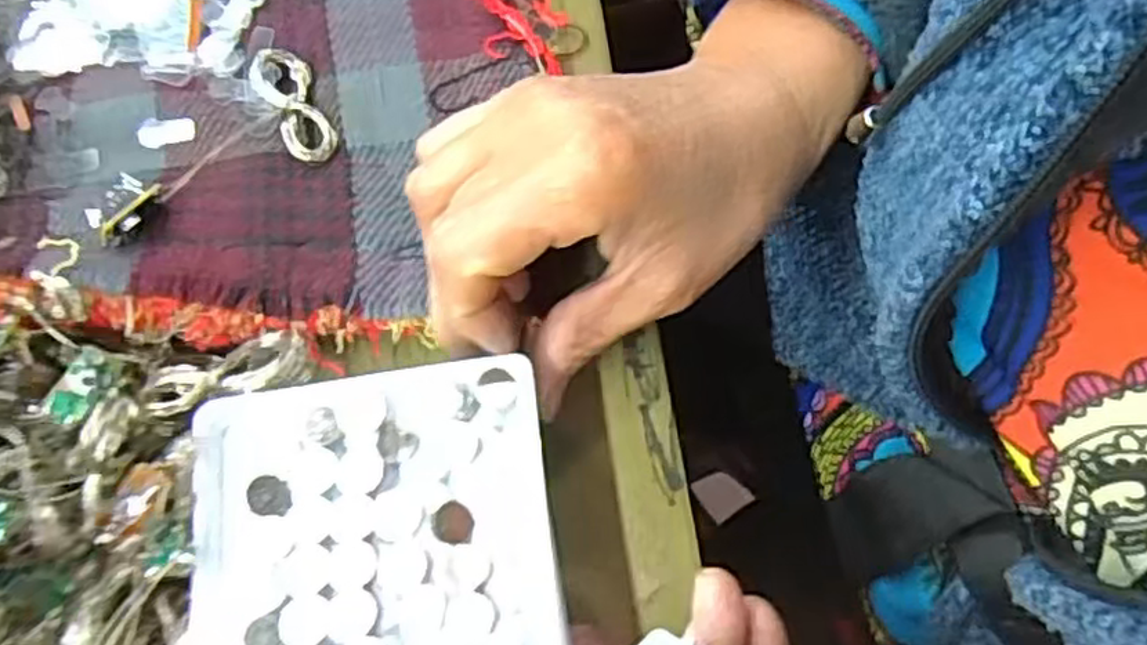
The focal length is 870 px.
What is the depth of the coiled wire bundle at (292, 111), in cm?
29.2
